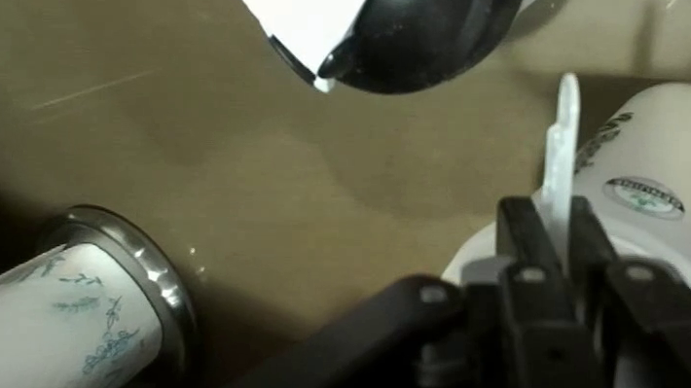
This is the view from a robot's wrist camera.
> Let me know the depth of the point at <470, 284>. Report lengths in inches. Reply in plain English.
The distance between the lens and the point at <470, 284> is 5.2 in.
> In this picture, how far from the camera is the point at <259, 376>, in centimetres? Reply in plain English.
The camera sees the point at <259, 376> at a depth of 10.3 cm.
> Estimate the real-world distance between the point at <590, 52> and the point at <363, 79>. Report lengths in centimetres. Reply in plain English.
Measured in 3D, the distance from the point at <590, 52> to the point at <363, 79> is 15.4 cm.
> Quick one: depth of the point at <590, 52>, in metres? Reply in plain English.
Relative to the camera, the point at <590, 52> sits at a depth of 0.338 m.
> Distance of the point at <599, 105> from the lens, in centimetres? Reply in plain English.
Along the camera's viewing axis, the point at <599, 105> is 34.7 cm out.
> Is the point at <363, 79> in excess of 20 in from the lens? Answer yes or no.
No
